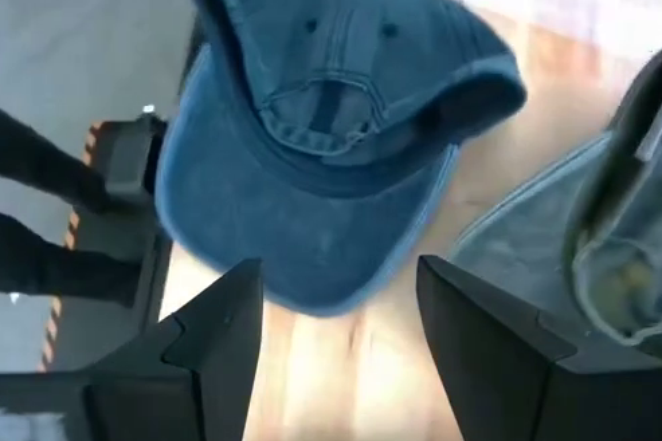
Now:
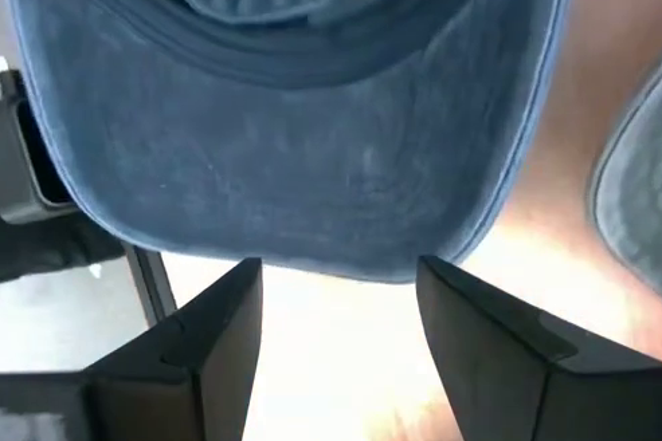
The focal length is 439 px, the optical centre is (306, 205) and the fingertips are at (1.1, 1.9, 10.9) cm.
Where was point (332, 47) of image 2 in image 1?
[329, 177]
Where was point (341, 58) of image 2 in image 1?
[331, 184]
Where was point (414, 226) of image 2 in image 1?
[336, 284]
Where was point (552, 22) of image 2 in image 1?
[428, 204]
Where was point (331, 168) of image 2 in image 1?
[302, 239]
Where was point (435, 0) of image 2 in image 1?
[387, 176]
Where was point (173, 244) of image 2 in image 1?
[192, 247]
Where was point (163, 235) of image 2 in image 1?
[191, 239]
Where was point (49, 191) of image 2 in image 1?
[147, 181]
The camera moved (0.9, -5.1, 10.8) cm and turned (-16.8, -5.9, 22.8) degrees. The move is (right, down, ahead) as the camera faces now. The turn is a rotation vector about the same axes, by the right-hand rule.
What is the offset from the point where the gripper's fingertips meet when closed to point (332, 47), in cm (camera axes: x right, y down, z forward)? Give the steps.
In image 1: (329, 177)
Lens distortion: small
Corrected for the turn = (329, 177) rotated by (16.8, 5.9, -22.8) degrees = (336, 27)
Shift in y = 27 − 47 = -20 px
Pixels from centre = 27 − 205 = -178 px
Depth = (focal length × move down − pixels from centre × move ahead) / shift = (439 × (-5.1) − (-178) × 10.8) / (-20) = (-2238.9 − (-1922.4)) / (-20) = -316.5 / (-20) = 15.8 cm
Right of the camera = (x − centre x) × depth / focal length = (332 − 306) × 15.8 / 439 = 0.9 cm
Down from the camera = (y − centre y) × depth / focal length = (47 − 205) × 15.8 / 439 = -5.7 cm
Offset = (right, down, depth) − fingertips = (0.9, -5.7, 15.8) − (1.1, 1.9, 10.9) = (-0.2, -7.6, 4.9) cm
Would the fingertips close on that exact spot? no
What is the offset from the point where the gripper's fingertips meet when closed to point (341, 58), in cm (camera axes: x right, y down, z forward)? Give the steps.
In image 1: (331, 184)
Lens distortion: small
Corrected for the turn = (331, 184) rotated by (16.8, 5.9, -22.8) degrees = (341, 33)
Shift in y = 33 − 58 = -25 px
Pixels from centre = 33 − 205 = -172 px
Depth = (focal length × move down − pixels from centre × move ahead) / shift = (439 × (-5.1) − (-172) × 10.8) / (-25) = (-2238.9 − (-1857.6)) / (-25) = -381.3 / (-25) = 15.3 cm
Right of the camera = (x − centre x) × depth / focal length = (341 − 306) × 15.3 / 439 = 1.2 cm
Down from the camera = (y − centre y) × depth / focal length = (58 − 205) × 15.3 / 439 = -5.1 cm
Offset = (right, down, depth) − fingertips = (1.2, -5.1, 15.3) − (1.1, 1.9, 10.9) = (0.1, -7.0, 4.4) cm
Would the fingertips close on that exact spot? no
